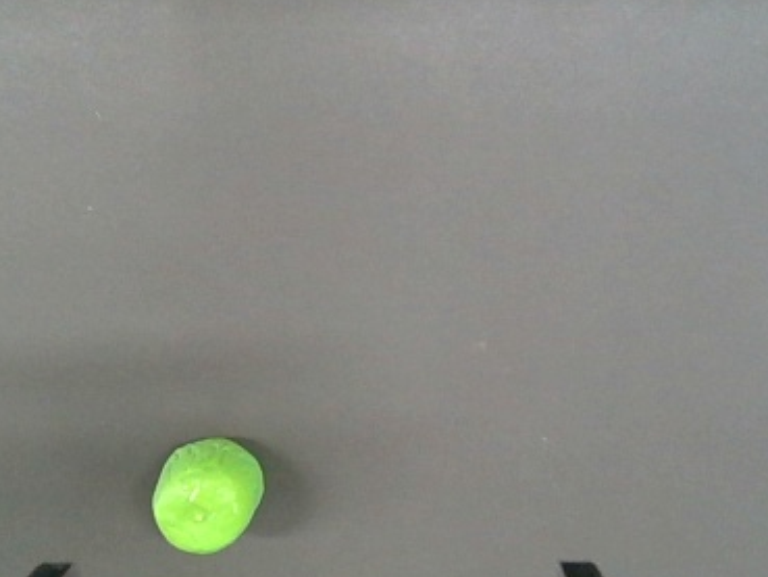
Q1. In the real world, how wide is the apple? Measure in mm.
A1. About 71 mm across.

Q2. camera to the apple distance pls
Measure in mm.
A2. Somewhere near 538 mm.

